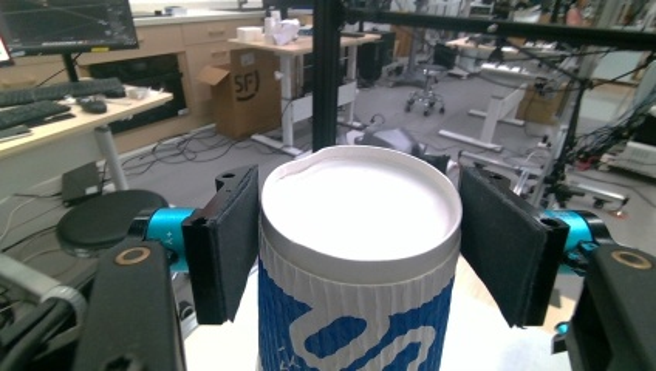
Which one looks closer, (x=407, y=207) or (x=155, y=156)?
(x=407, y=207)

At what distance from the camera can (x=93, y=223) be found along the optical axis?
40.31 inches

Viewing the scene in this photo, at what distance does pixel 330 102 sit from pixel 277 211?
130.0 centimetres

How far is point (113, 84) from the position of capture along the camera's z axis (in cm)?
146.3

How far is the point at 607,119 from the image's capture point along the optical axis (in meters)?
3.261

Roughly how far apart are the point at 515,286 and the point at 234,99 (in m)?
2.517

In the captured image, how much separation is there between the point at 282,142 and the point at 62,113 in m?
1.412

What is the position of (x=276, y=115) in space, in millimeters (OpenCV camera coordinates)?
(-419, -565, 2710)

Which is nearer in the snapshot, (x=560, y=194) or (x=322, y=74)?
(x=322, y=74)

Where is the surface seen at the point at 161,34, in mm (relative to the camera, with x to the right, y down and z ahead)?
(-1133, -1026, 2270)

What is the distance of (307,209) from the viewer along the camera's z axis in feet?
0.306

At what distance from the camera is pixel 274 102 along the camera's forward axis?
2.651m

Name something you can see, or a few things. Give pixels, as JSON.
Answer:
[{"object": "blue-printed top cup", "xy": [356, 255]}]

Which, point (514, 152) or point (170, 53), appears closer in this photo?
point (170, 53)

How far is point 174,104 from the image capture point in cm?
251.9

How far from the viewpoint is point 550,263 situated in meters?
0.069

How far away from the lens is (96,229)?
3.268 feet

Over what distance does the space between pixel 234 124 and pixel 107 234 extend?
164.5 centimetres
